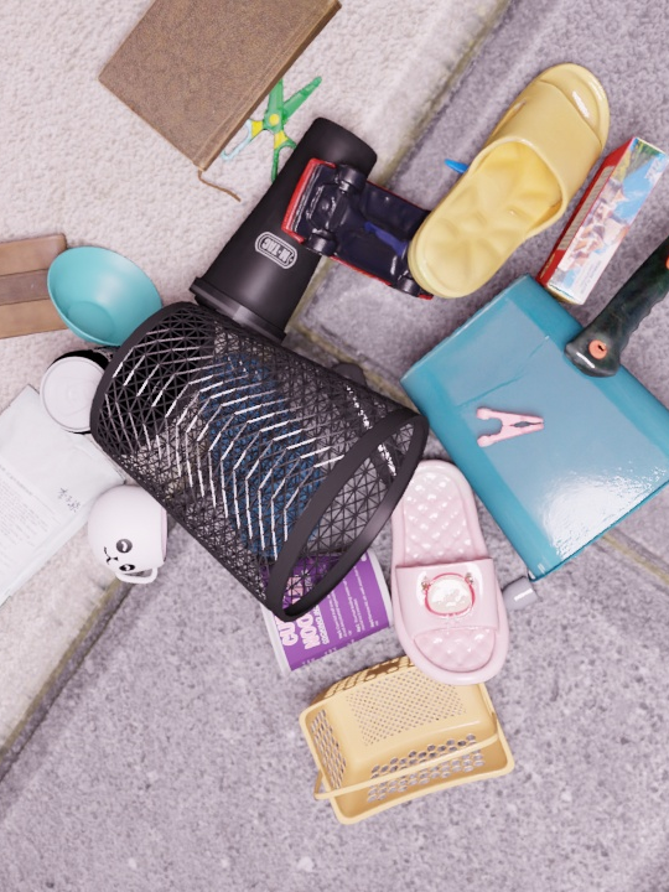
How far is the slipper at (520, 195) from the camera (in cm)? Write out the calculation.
Opposite edges: (597, 79), (433, 296)
Physical span across the line of sight ≈ 25.0 cm
Span in the image = √((597 − 433)² + (296 − 79)²) = 272 px
Focal length ≈ 1140 px
Depth = focal length × physical span ÷ span in the image = 1140 × 25.0 ÷ 272 = 104.8 cm
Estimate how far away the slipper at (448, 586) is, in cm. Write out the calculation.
Opposite edges: (420, 462), (484, 682)
Physical span across the line of sight ≈ 22.0 cm
Span in the image = √((484 − 420)² + (682 − 462)²) = 229 px
Depth = focal length × physical span ÷ span in the image = 1140 × 22.0 ÷ 229 = 109.5 cm
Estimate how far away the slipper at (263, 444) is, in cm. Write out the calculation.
Opposite edges: (204, 370), (299, 516)
Physical span across the line of sight ≈ 17.7 cm
Span in the image = √((299 − 204)² + (516 − 370)²) = 174 px
Depth = focal length × physical span ÷ span in the image = 1140 × 17.7 ÷ 174 = 116.0 cm
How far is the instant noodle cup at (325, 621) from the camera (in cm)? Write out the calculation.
Opposite edges: (269, 639), (387, 585)
Physical span across the line of sight ≈ 13.1 cm
Span in the image = √((387 − 269)² + (639 − 585)²) = 130 px
Depth = focal length × physical span ÷ span in the image = 1140 × 13.1 ÷ 130 = 114.9 cm
